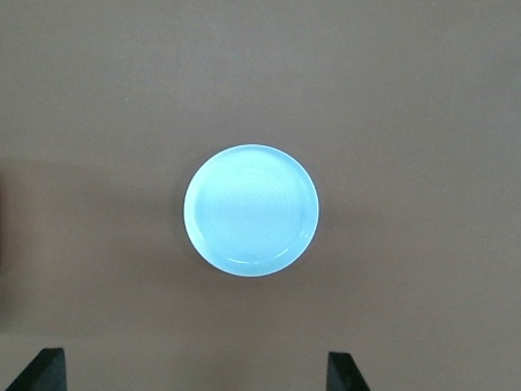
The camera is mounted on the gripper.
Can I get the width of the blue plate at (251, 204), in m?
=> 0.182 meters
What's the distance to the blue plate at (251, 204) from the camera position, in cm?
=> 61.9 centimeters
